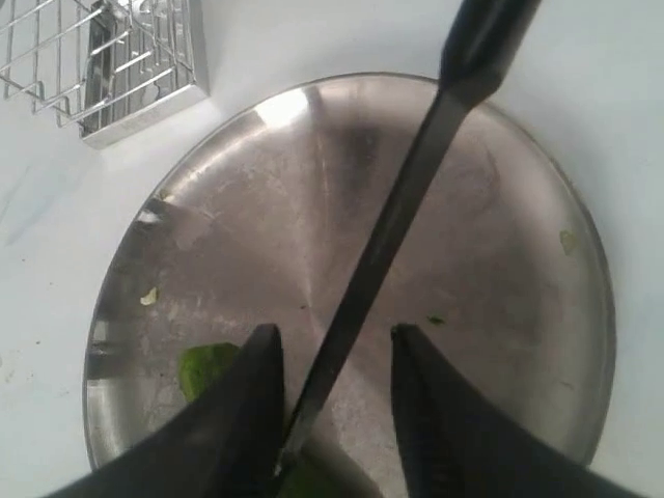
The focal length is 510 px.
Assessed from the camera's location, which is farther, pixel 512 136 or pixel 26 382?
pixel 26 382

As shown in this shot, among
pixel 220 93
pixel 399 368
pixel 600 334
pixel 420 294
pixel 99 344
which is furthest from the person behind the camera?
pixel 220 93

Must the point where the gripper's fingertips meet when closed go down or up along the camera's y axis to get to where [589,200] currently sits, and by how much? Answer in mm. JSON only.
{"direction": "up", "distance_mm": 42}

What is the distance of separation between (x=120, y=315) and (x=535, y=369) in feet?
0.715

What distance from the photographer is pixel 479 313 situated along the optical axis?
215mm

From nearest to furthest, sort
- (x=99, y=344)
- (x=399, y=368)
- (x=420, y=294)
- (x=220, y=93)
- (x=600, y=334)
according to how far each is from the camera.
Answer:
(x=399, y=368), (x=600, y=334), (x=420, y=294), (x=99, y=344), (x=220, y=93)

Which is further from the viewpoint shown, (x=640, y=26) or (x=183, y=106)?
(x=183, y=106)

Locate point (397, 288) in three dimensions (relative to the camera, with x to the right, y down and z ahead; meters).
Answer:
(0.031, 0.029, 0.236)

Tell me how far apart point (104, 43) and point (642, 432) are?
0.435m

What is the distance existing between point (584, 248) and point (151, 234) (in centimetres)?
22.9

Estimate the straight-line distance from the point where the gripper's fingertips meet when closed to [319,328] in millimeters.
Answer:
127

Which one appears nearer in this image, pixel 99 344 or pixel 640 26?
pixel 640 26

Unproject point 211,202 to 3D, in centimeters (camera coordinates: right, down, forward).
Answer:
(-7.1, -1.4, 30.3)

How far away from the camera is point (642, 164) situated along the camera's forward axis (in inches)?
8.32

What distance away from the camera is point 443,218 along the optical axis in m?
0.240

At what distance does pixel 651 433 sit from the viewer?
17.6 centimetres

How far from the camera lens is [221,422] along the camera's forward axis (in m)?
0.077

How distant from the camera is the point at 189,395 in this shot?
233 millimetres

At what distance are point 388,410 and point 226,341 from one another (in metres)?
0.093

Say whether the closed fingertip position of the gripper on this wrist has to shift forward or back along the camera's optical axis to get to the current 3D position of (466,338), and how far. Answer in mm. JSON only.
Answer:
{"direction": "forward", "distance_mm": 95}

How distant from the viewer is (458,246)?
0.758 ft

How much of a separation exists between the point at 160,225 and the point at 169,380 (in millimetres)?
90

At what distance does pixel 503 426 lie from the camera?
77 millimetres

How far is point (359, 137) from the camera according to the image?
0.278m

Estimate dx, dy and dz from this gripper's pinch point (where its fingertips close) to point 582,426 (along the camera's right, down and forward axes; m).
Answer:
(0.086, 0.038, 0.060)

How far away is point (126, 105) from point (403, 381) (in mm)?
335

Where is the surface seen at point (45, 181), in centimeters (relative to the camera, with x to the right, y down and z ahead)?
(-21.8, -3.4, 39.4)
